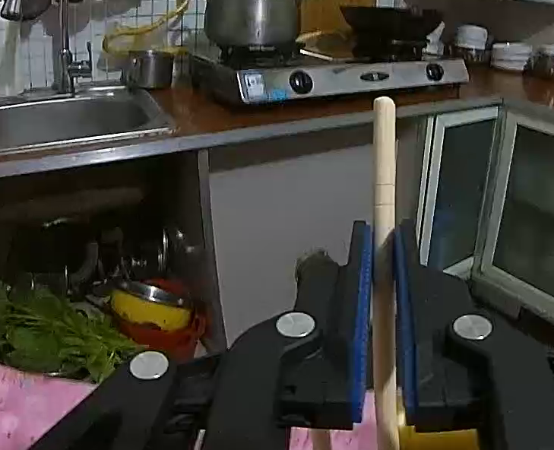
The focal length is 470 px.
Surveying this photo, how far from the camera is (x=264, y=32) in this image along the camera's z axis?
3.362ft

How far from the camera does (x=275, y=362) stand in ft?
0.258

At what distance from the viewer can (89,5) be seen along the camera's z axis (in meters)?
1.096

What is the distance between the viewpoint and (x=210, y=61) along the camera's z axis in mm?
1067

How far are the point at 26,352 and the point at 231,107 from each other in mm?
725

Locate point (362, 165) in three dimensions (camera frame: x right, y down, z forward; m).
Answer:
(0.213, -0.148, 1.145)

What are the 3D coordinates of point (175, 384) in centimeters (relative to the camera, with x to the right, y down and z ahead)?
(-1.8, 2.8, 7.7)

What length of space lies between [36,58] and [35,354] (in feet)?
2.475

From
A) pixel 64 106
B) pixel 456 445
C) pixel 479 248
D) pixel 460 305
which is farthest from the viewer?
pixel 479 248

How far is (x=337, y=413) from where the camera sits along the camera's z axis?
7.5 cm

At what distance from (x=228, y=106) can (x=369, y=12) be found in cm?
49.5

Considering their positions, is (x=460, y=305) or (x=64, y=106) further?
(x=64, y=106)

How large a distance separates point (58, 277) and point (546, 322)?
1433 millimetres

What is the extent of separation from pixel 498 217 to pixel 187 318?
966mm

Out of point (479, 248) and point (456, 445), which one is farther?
point (479, 248)

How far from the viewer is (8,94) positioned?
107.0 centimetres

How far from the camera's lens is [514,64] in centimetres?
156.3

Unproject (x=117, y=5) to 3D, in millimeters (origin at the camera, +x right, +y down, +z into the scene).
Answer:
(-466, -564, 1141)

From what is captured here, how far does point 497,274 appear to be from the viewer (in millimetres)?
1432

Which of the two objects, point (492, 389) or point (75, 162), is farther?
point (75, 162)

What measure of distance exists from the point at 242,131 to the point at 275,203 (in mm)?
230

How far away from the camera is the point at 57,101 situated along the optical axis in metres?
1.033

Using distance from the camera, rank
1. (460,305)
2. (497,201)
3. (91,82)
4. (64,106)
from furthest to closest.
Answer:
(497,201), (91,82), (64,106), (460,305)
